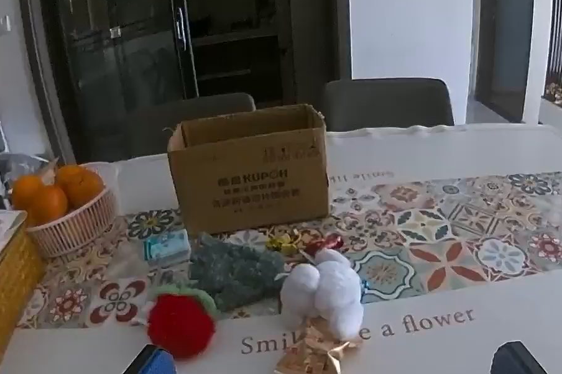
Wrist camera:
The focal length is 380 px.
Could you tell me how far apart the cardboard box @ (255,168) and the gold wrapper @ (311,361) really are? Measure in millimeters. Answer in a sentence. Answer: The distance separating the cardboard box @ (255,168) and the gold wrapper @ (311,361) is roughly 294mm.
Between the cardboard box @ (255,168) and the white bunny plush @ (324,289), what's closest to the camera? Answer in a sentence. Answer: For the cardboard box @ (255,168) versus the white bunny plush @ (324,289), closer to the camera is the white bunny plush.
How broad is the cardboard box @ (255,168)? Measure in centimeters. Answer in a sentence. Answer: The cardboard box @ (255,168) has a width of 22.4cm.
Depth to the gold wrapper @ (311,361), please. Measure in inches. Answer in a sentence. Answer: The range from the camera to the gold wrapper @ (311,361) is 14.1in.
